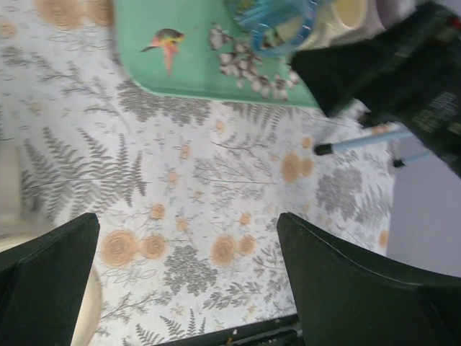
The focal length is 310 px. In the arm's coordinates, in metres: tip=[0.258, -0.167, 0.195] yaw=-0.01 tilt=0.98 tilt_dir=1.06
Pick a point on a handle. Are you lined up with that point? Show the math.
Handle: pixel (5, 179)
Going straight down, the gripper lands at: (80, 186)
Error right in the picture ≈ -0.069 m
Error up in the picture ≈ 0.014 m
Picture right, in the arm's axes = (cos(yaw), sin(yaw)) = (cos(-0.01), sin(-0.01)) = (1.000, -0.010)
Picture up, in the arm's axes = (-sin(yaw), cos(yaw)) = (0.010, 1.000)
Move = error right · picture right + error up · picture up = -0.069 · (1.000, -0.010) + 0.014 · (0.010, 1.000) = (-0.069, 0.015) m
New position = tip + move = (0.258, -0.167) + (-0.069, 0.015) = (0.189, -0.152) m
Length of the move = √((-0.069)² + 0.015²) = 0.071 m
Lined up (within 0.02 m)? 0.071 ≥ 0.02, so no
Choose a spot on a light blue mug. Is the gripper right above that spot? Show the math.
Light blue mug: pixel (259, 14)
Going straight down, the gripper lands at: (80, 186)
Error right in the picture ≈ 0.189 m
Error up in the picture ≈ 0.193 m
Picture right, in the arm's axes = (cos(yaw), sin(yaw)) = (cos(-0.01), sin(-0.01)) = (1.000, -0.010)
Picture up, in the arm's axes = (-sin(yaw), cos(yaw)) = (0.010, 1.000)
Move = error right · picture right + error up · picture up = 0.189 · (1.000, -0.010) + 0.193 · (0.010, 1.000) = (0.191, 0.191) m
New position = tip + move = (0.258, -0.167) + (0.191, 0.191) = (0.449, 0.024) m
Length of the move = √(0.191² + 0.191²) = 0.270 m
Lined up (within 0.02 m)? 0.270 ≥ 0.02, so no
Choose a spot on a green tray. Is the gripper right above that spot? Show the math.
Green tray: pixel (202, 78)
Going straight down, the gripper lands at: (80, 186)
Error right in the picture ≈ 0.143 m
Error up in the picture ≈ 0.122 m
Picture right, in the arm's axes = (cos(yaw), sin(yaw)) = (cos(-0.01), sin(-0.01)) = (1.000, -0.010)
Picture up, in the arm's axes = (-sin(yaw), cos(yaw)) = (0.010, 1.000)
Move = error right · picture right + error up · picture up = 0.143 · (1.000, -0.010) + 0.122 · (0.010, 1.000) = (0.144, 0.121) m
New position = tip + move = (0.258, -0.167) + (0.144, 0.121) = (0.402, -0.046) m
Length of the move = √(0.144² + 0.121²) = 0.188 m
Lined up (within 0.02 m)? 0.188 ≥ 0.02, so no
